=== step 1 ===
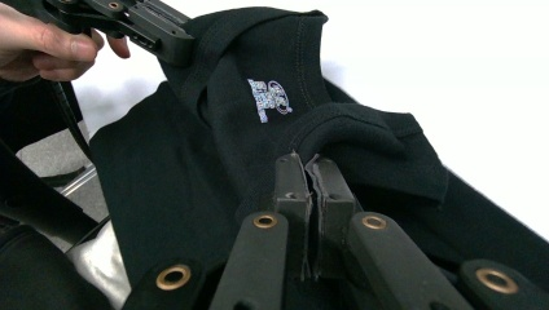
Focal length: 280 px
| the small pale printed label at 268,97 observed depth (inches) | 7 |
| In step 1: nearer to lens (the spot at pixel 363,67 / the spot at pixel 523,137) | spot at pixel 523,137 |
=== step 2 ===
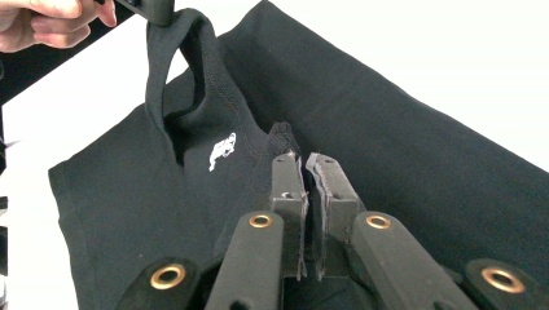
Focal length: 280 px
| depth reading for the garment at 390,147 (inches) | 8 |
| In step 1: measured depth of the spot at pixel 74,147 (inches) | 50 |
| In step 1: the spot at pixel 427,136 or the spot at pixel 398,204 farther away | spot at pixel 427,136 |
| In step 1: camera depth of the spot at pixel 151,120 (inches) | 11 |
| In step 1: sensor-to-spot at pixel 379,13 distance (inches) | 10 |
